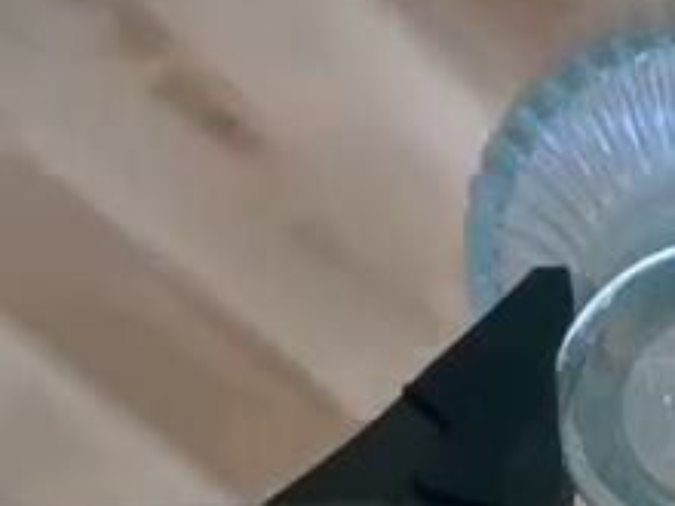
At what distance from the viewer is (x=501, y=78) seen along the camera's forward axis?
253mm

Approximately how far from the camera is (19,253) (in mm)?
290

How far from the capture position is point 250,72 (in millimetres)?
263

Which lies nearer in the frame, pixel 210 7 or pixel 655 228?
pixel 655 228

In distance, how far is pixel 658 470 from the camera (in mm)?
91

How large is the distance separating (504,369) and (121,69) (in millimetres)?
207

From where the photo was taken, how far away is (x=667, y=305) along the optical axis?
0.088m

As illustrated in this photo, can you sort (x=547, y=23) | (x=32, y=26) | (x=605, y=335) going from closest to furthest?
(x=605, y=335) < (x=547, y=23) < (x=32, y=26)

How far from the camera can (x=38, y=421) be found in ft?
1.011

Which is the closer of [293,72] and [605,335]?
[605,335]

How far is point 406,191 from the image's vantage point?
26.8 cm

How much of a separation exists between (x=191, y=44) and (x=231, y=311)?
0.072 m

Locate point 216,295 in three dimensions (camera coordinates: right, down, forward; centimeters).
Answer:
(-3.0, 1.1, 28.7)

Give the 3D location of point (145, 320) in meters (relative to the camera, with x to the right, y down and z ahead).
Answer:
(-0.048, 0.017, 0.292)

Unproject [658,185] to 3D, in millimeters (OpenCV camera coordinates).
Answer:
(36, -7, 108)

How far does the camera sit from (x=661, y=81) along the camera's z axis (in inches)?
4.38

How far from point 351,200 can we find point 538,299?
0.586 ft

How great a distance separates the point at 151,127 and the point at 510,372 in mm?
206

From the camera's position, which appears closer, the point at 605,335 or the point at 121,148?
the point at 605,335

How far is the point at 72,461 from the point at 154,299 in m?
0.055

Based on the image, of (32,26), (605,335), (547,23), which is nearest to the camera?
(605,335)

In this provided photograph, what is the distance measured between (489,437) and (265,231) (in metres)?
0.211

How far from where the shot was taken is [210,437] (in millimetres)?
303
